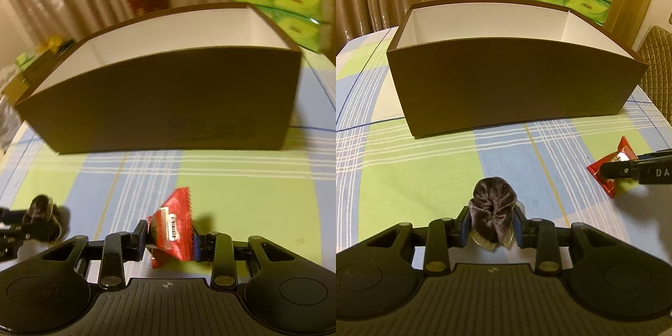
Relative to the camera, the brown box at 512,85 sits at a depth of 19.4 centimetres.
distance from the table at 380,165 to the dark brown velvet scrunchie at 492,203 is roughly 15.0 centimetres
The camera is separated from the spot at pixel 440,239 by 8.2 centimetres.
